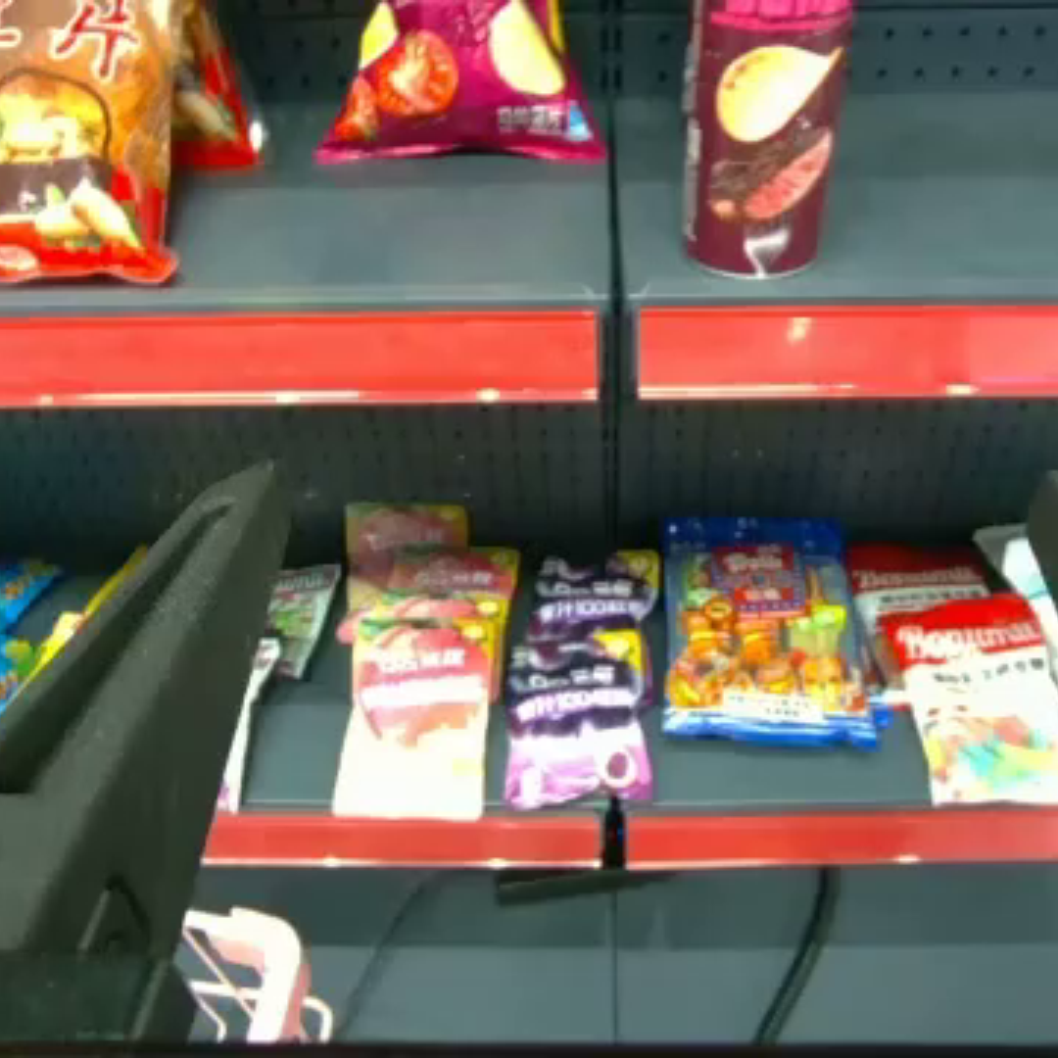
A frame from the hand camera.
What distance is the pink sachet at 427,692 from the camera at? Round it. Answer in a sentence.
The camera is 73 cm from the pink sachet at 427,692.
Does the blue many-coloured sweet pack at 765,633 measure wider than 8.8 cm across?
Yes.
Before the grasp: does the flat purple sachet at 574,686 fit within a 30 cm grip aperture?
Yes.
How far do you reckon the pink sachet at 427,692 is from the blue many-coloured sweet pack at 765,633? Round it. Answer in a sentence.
I'd say 27 cm.
